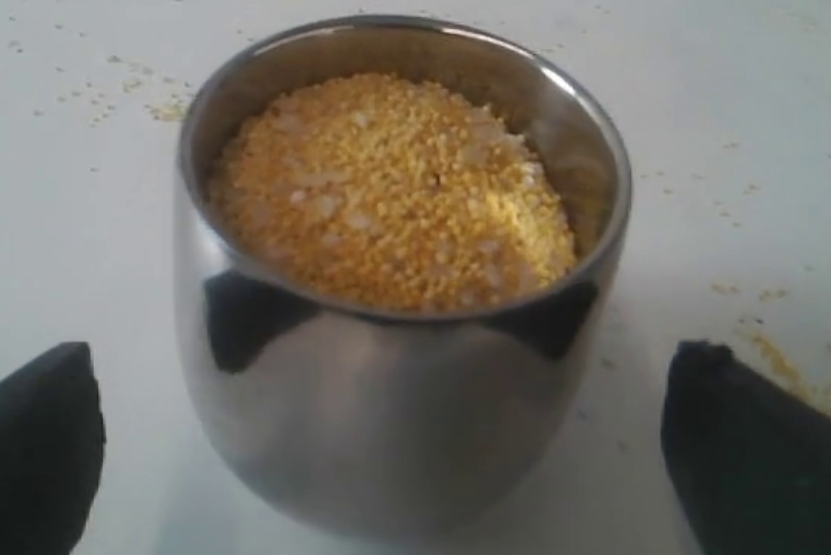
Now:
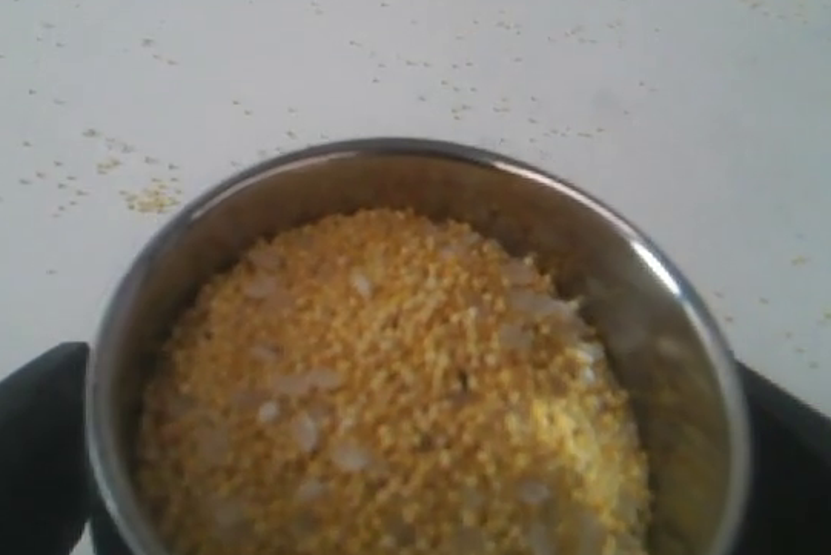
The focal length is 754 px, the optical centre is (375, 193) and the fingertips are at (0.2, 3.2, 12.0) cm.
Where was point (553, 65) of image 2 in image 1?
out of view
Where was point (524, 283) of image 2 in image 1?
[482, 121]
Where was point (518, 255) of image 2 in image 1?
[478, 105]
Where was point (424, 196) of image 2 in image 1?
[406, 64]
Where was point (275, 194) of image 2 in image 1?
[292, 56]
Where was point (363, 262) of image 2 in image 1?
[360, 106]
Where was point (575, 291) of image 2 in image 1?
[522, 129]
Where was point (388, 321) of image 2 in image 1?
[380, 142]
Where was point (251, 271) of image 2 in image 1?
[276, 114]
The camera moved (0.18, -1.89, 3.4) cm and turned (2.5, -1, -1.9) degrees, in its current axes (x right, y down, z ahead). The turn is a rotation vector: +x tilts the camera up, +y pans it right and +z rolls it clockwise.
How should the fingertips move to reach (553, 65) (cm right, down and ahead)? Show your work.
Match in image 1: out of view, so can't triangulate
Depth ~ 27.0 cm
Right of the camera = (x - centre x) * depth / focal length = (553 - 375) * 27.0 / 754 = 6.4 cm
Down from the camera = (y - centre y) * depth / focal length = (65 - 193) * 27.0 / 754 = -4.6 cm
Offset = (right, down, depth) - fingertips = (6.4, -4.6, 27.0) - (0.2, 3.2, 12.0) = (6.2, -7.8, 15.0) cm
Between the fingers? no
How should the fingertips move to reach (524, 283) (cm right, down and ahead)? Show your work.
Match in image 1: (482, 121)
Lens distortion: small
With the camera's turn undone = (482, 121) rotated by (-2.5, 1, 1.9) degrees = (497, 158)
Disparity in y = 158 - 283 = -125 px
Pixels from centre = 158 - 193 = -35 px
Depth = (focal length * move down - pixels from centre * move ahead) / disparity = (754 * (-1.89) - (-35) * 3.4) / (-125) = (-1425.06 - (-119)) / (-125) = -1306.06 / (-125) = 10.4 cm
Right of the camera = (x - centre x) * depth / focal length = (524 - 375) * 10.4 / 754 = 2.1 cm
Down from the camera = (y - centre y) * depth / focal length = (283 - 193) * 10.4 / 754 = 1.2 cm
Offset = (right, down, depth) - fingertips = (2.1, 1.2, 10.4) - (0.2, 3.2, 12.0) = (1.9, -2.0, -1.6) cm
Between the fingers? no
